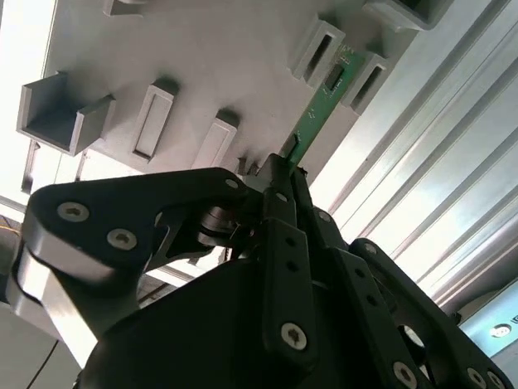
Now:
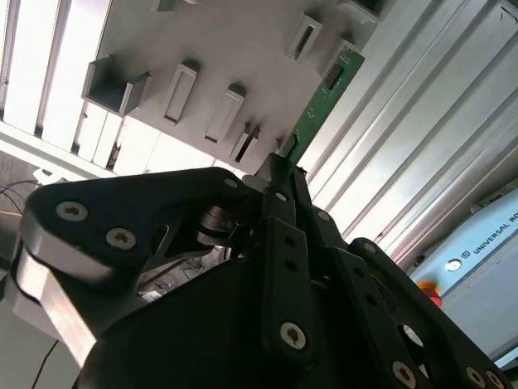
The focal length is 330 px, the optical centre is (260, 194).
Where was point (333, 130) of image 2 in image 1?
[352, 167]
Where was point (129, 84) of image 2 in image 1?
[80, 113]
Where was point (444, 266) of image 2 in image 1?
[489, 331]
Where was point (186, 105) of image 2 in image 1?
[162, 137]
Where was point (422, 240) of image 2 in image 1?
[457, 293]
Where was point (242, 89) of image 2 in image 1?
[235, 116]
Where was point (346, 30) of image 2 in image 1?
[375, 40]
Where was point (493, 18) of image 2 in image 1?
out of view
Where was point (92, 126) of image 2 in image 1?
[45, 160]
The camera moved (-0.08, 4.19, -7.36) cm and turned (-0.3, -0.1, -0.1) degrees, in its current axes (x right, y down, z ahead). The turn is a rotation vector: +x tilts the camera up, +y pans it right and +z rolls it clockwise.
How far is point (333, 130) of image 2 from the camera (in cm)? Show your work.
In image 1: (352, 167)
Lens distortion: small
Without the rotation = (352, 167) rotated by (0.3, 0.1, 0.1) degrees = (353, 165)
Parallax in y = 165 - 130 = 35 px
Pixels from centre = 165 - 194 = -29 px
Depth = (focal length * move down - pixels from centre * move ahead) / parallax = (330 * 4.19 - (-29) * (-7.36)) / 35 = (1382.7 - 213.44) / 35 = 1169.26 / 35 = 33.4 cm
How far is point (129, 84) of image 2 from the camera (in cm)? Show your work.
In image 1: (80, 113)
Lens distortion: small
Without the rotation = (80, 113) rotated by (0.3, 0.1, 0.1) degrees = (81, 111)
Parallax in x = 81 - 129 = -48 px
Pixels from centre = 81 - 260 = -179 px
Depth = (focal length * move right - pixels from centre * move ahead) / parallax = (330 * (-0.08) - (-179) * (-7.36)) / (-48) = (-26.4 - 1317.44) / (-48) = -1343.84 / (-48) = 28.0 cm
